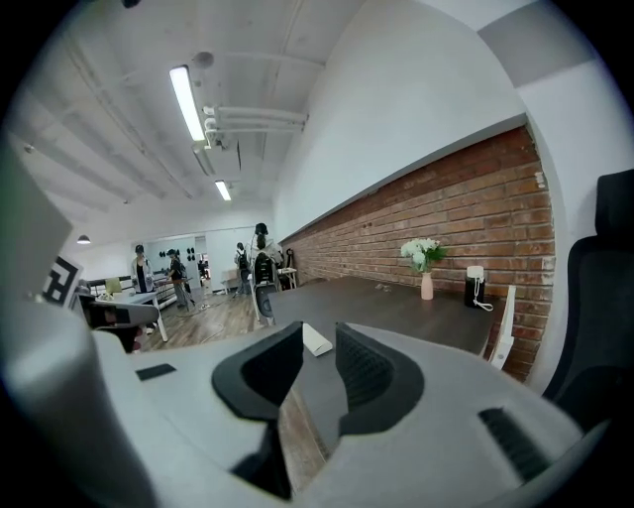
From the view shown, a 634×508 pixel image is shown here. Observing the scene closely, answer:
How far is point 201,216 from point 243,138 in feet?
11.12

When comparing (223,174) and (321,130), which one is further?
(223,174)

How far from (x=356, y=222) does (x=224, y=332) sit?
2.35m

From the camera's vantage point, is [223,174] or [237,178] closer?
[223,174]

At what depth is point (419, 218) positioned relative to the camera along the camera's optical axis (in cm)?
73.9

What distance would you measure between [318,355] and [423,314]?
1.397ft

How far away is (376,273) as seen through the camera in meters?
1.11

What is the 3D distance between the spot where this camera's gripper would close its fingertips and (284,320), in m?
0.63

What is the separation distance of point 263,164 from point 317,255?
2.48 meters

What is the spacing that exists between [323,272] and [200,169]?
12.551 ft

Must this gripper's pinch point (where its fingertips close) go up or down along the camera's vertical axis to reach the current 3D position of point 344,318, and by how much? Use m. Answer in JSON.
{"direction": "down", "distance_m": 0.242}

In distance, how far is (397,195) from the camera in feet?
2.79

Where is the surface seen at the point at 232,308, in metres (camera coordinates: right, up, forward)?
(-1.887, -1.305, 2.930)

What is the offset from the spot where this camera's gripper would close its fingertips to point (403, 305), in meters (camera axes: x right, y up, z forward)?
(0.398, -0.201, 0.495)

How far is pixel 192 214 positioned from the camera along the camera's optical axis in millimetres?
4071

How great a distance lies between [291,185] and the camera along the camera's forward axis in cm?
252.6

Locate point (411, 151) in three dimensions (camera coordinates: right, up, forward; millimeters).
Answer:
(458, 476, 581)

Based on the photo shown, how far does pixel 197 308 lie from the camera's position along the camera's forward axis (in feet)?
9.63

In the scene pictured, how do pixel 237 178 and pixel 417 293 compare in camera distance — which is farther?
pixel 237 178

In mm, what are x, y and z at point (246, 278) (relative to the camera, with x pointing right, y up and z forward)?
(-2077, -848, 4075)

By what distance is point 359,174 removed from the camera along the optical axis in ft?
3.17

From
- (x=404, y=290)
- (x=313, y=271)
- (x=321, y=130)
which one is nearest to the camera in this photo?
(x=404, y=290)

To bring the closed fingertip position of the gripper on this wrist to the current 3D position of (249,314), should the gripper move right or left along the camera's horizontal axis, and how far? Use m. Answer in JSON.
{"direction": "left", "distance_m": 1.285}

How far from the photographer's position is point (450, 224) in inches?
22.93

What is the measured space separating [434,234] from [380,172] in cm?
46.4

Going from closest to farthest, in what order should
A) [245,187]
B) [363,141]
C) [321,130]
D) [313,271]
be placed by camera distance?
[363,141], [321,130], [313,271], [245,187]

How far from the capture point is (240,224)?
15.248ft
